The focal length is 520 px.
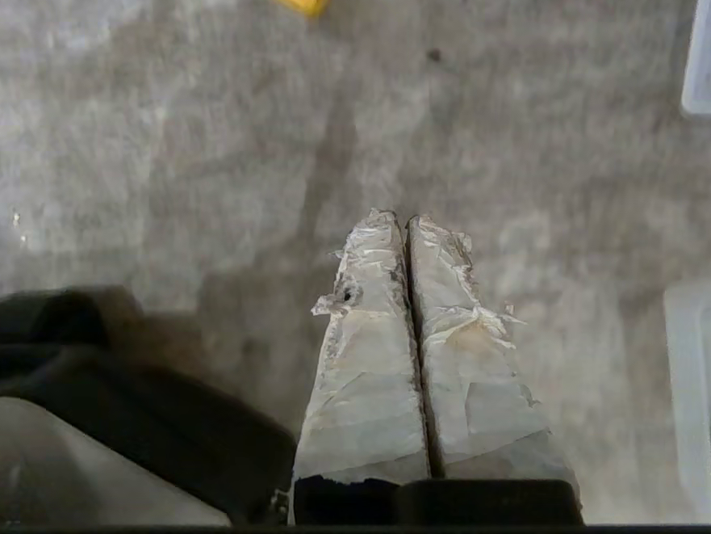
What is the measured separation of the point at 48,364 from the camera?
0.345 metres

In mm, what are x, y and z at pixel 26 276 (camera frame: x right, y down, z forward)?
(-354, 10, 553)

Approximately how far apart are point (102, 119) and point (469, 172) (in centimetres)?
36.4

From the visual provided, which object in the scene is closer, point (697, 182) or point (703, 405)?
point (697, 182)

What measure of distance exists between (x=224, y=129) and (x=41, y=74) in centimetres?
18.6

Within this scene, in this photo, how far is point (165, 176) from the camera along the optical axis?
1.703 ft

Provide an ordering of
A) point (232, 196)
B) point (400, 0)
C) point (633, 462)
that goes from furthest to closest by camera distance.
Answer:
point (633, 462)
point (232, 196)
point (400, 0)

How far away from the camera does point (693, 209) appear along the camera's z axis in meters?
0.504

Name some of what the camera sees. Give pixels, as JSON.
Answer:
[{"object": "clear box", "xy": [683, 390]}]

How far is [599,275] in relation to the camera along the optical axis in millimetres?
524

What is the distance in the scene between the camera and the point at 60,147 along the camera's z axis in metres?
0.517

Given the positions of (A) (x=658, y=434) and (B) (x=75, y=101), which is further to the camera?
(A) (x=658, y=434)

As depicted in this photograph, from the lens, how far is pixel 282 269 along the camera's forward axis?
53.7 cm

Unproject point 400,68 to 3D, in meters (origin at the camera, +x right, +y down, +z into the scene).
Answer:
(0.042, -0.186, 0.483)

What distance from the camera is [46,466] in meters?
0.318

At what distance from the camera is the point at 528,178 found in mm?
503

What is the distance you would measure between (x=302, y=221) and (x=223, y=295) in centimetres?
11.6

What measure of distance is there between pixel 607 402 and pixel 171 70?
1.852 feet
